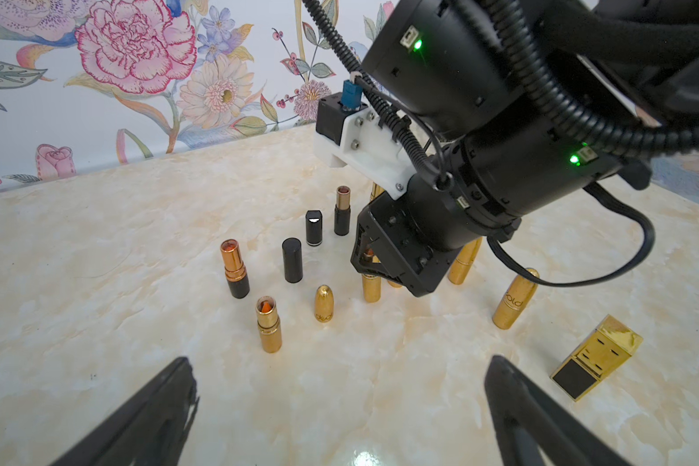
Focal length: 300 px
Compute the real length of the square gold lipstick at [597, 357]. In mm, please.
75 mm
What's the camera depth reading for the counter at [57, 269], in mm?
332 mm
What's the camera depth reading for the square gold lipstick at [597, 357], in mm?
229 mm
